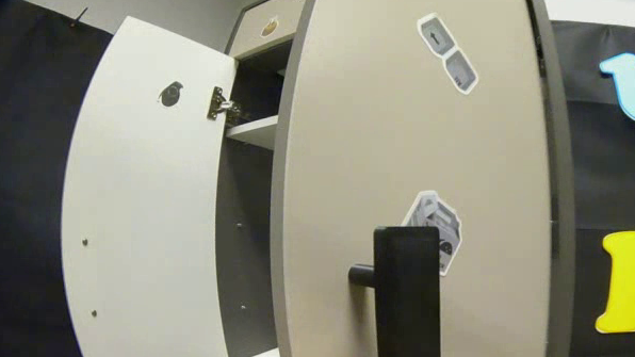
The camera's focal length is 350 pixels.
From the camera's point of view, how much farther is the spot at column 617, row 118 than the spot at column 624, row 288?
[a] 91 mm
[b] 49 mm
-> [a]
Distance of the spot at column 220, row 146 from the lens?
[a] 280 mm
[b] 559 mm
[c] 1116 mm
-> [b]
From the camera's point of view, is the spot at column 620, row 245 or the spot at column 160, row 275 farther away?
[a] the spot at column 620, row 245
[b] the spot at column 160, row 275
-> [a]
